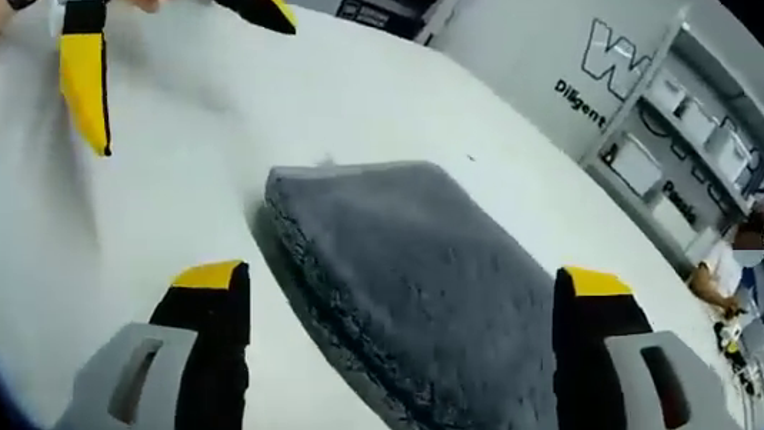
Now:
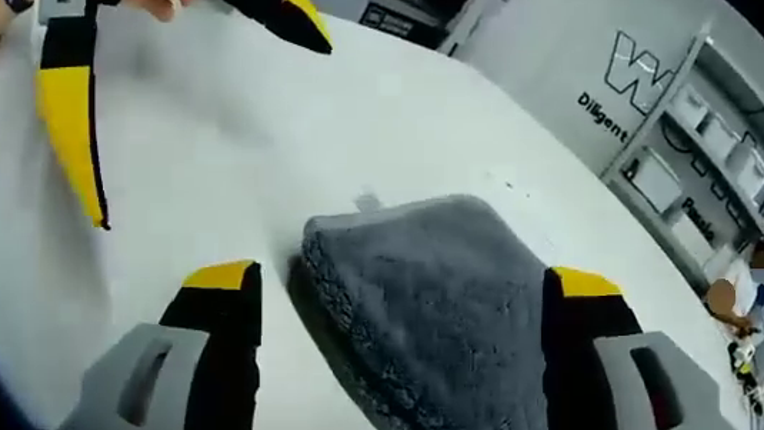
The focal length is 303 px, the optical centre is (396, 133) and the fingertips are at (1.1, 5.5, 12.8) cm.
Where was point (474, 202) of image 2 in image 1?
[433, 169]
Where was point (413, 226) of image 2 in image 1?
[372, 184]
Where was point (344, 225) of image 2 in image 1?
[304, 176]
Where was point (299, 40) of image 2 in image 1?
[266, 24]
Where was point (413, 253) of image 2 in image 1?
[374, 209]
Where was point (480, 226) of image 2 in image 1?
[440, 192]
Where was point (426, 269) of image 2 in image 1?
[391, 228]
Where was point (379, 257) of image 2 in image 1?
[341, 209]
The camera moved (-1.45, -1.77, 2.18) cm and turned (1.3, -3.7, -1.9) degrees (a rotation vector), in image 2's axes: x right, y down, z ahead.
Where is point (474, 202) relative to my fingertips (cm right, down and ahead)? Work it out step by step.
Same point in image 1: (433, 169)
Lens distortion: too large to triangulate
Depth ≈ 23.3 cm
Right of the camera ≈ 6.3 cm
Down from the camera ≈ 5.5 cm
From the fingertips = (right, down, depth) - fingertips = (6.3, 5.5, 23.3) - (1.1, 5.5, 12.8) = (5.2, 0.0, 10.5) cm
Between the fingers? no
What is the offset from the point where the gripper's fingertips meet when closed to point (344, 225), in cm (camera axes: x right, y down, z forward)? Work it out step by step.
Same point in image 1: (304, 176)
Lens distortion: small
Corrected for the turn = (304, 176) rotated by (-1.3, 3.7, 1.9) degrees = (323, 180)
Disparity in y = 180 - 225 = -45 px
Pixels from centre = 180 - 133 = 47 px
Depth = (focal length · move down - pixels from centre · move ahead) / disparity = (303 · (-1.77) - 47 · 2.18) / (-45) = (-536.31 - 102.46) / (-45) = -638.77 / (-45) = 14.2 cm
Right of the camera ≈ -2.5 cm
Down from the camera ≈ 4.5 cm
From the fingertips = (right, down, depth) - fingertips = (-2.5, 4.5, 14.2) - (1.1, 5.5, 12.8) = (-3.6, -1.0, 1.4) cm
Between the fingers? maybe
